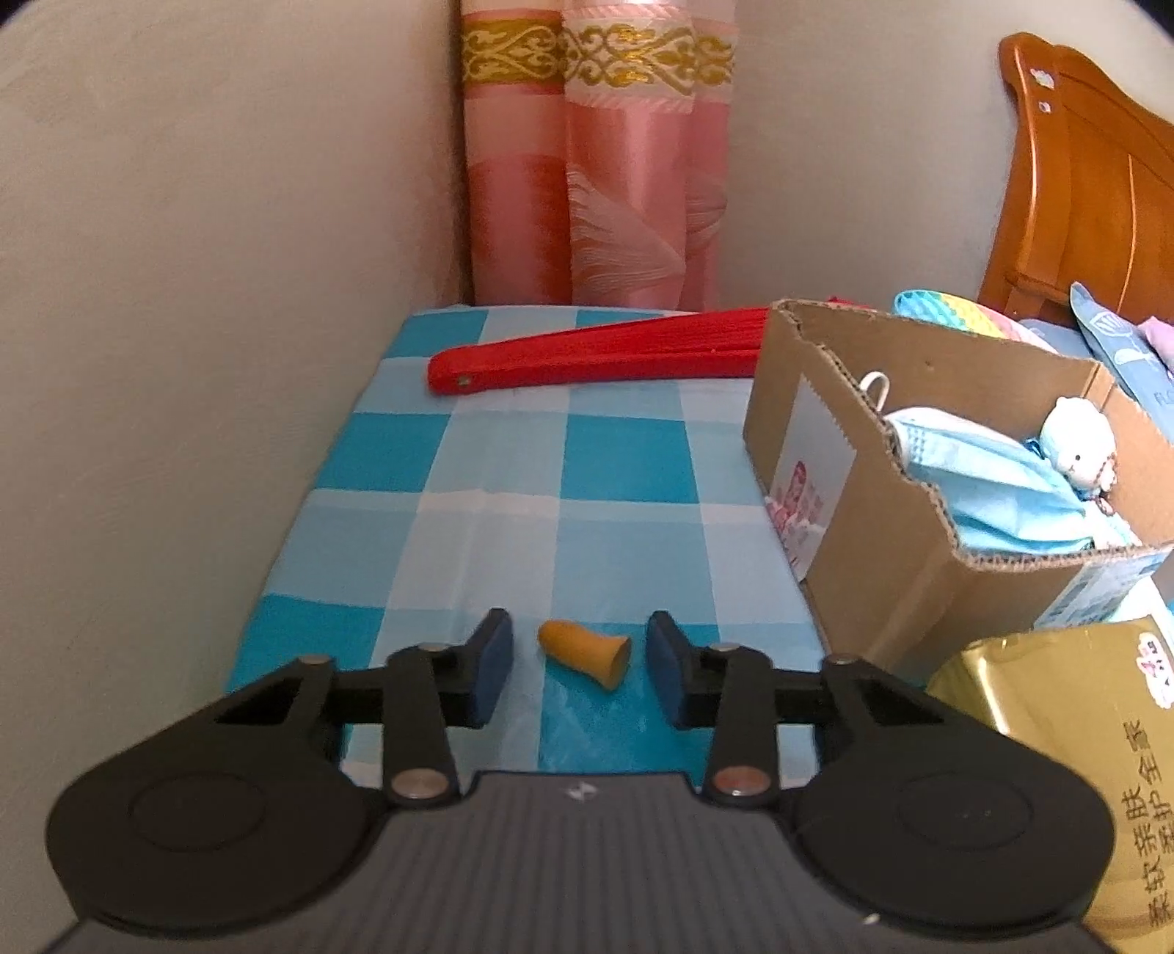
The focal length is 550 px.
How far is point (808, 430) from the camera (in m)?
0.17
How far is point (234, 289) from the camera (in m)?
0.15
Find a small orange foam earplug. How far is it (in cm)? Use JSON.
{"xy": [596, 654], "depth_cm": 14.8}
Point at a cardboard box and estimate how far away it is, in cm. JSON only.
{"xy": [890, 584], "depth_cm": 12.2}
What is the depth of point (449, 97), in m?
0.34
